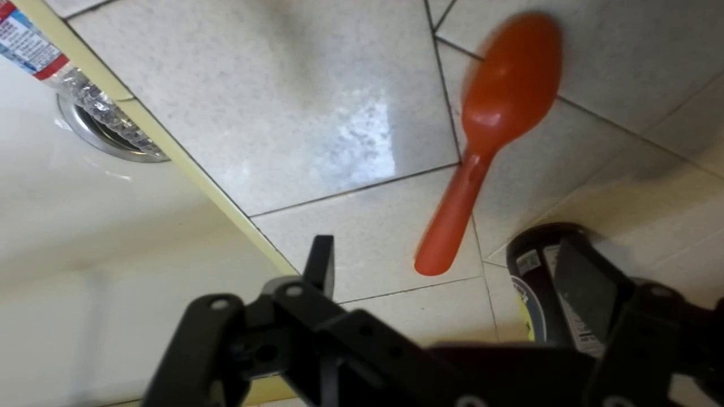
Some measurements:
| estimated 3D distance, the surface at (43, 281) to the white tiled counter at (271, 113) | 0.58 metres. |
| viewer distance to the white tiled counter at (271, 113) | 0.16 metres. |
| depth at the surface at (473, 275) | 0.26 metres. |
